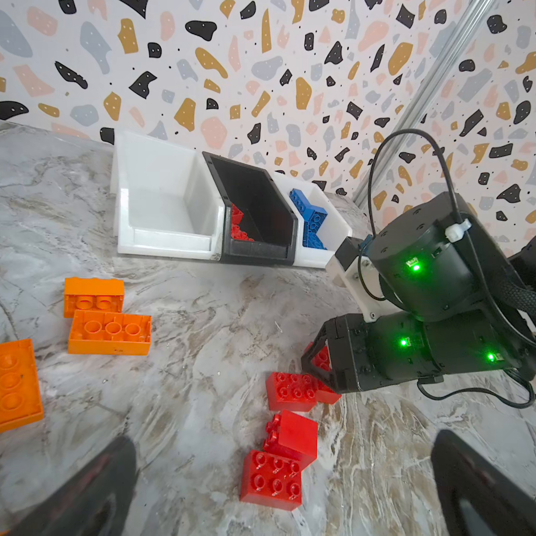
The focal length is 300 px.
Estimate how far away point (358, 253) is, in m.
0.31
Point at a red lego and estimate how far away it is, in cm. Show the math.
Location: (272, 486)
Endpoints: (242, 475), (301, 485)
Size in the image = sqrt((301 - 242)^2 + (485 - 475)^2) = 60 px
Real size: about 5.0 cm
Distance from the camera = focal length * real size / size in the image = 300 * 5.0 / 60 = 25.0 cm
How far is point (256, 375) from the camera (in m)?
0.33
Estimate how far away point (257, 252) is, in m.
0.43
